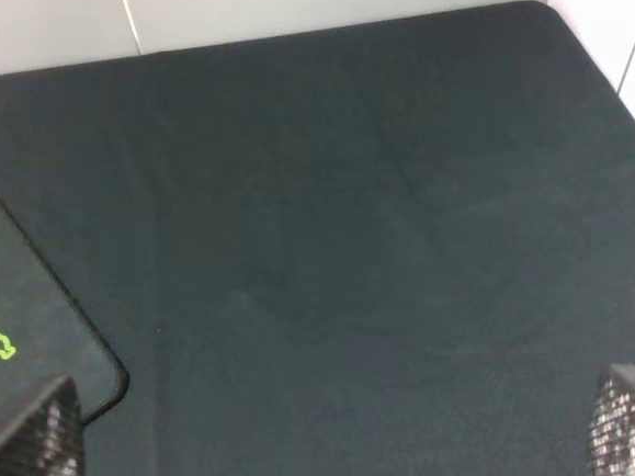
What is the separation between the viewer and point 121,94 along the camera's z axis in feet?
2.02

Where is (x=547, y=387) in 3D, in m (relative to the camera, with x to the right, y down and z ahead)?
(0.136, 0.089, 0.394)

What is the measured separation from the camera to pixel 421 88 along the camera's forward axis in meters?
0.59

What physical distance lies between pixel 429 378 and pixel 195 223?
0.698 feet

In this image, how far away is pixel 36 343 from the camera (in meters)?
0.44

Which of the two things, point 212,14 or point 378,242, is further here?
point 212,14

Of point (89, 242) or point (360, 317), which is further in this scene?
point (89, 242)

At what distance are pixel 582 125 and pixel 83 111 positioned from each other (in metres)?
0.43

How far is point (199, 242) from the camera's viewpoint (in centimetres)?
48.9

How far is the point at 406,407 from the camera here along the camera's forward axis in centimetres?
39.2

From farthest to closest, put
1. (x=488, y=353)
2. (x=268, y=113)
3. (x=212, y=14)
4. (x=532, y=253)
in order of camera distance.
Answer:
(x=212, y=14), (x=268, y=113), (x=532, y=253), (x=488, y=353)

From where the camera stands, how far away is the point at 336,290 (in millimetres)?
451

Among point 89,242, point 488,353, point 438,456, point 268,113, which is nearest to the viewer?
point 438,456

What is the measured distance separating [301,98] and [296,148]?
2.65 inches

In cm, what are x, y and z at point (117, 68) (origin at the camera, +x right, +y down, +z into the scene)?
(-19.3, -16.4, 64.5)

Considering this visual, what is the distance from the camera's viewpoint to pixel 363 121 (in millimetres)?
569

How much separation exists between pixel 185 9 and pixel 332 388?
0.40m

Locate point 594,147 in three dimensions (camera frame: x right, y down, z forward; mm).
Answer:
(217, -71, 527)

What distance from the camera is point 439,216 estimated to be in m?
0.49

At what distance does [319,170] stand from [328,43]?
0.18 m

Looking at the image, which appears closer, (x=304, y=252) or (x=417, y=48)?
(x=304, y=252)

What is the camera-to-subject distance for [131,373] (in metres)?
0.42

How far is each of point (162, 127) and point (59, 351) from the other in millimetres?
228
